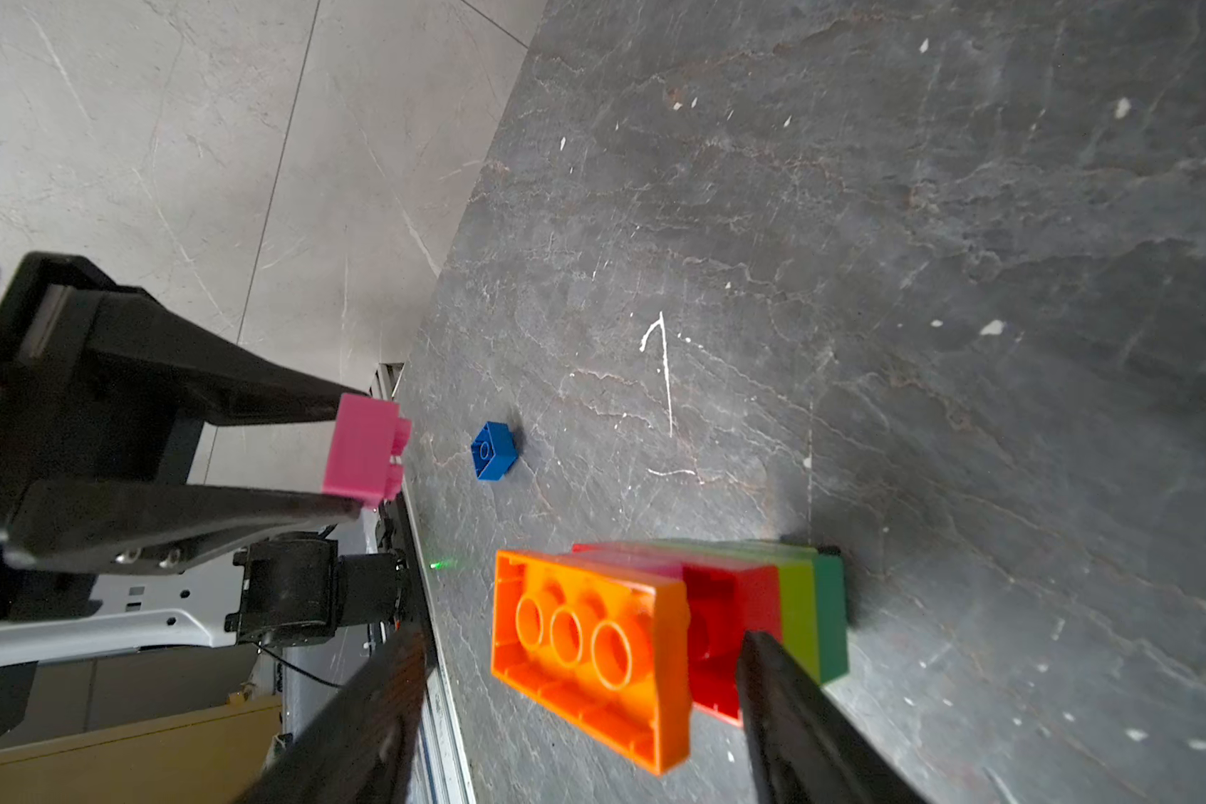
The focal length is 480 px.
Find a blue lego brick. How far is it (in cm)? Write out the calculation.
Location: (495, 452)
Endpoints: (486, 423), (500, 478)
Size in the image = √((500 − 486)² + (478 − 423)²) = 57 px
Physical size ≈ 4.2 cm
Depth = focal length × physical size ÷ size in the image = 480 × 4.2 ÷ 57 = 35.4 cm
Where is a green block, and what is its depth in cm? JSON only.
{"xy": [790, 588], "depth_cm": 13.3}
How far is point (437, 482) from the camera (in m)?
0.49
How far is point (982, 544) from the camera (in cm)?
15.6
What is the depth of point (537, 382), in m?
0.38
